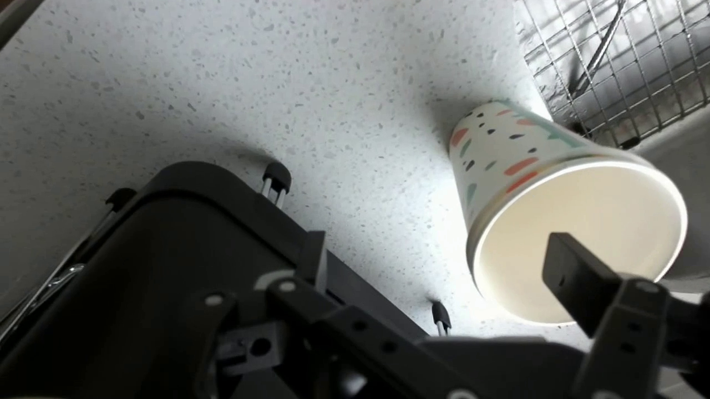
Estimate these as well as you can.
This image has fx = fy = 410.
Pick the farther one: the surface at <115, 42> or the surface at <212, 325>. the surface at <115, 42>
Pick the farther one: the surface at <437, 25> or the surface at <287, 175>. the surface at <287, 175>
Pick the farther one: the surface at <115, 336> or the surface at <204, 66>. the surface at <204, 66>
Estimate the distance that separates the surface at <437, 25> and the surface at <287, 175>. approx. 0.13 m
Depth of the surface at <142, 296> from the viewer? approx. 0.14 m
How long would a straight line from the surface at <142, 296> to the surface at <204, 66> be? approx. 0.15 m
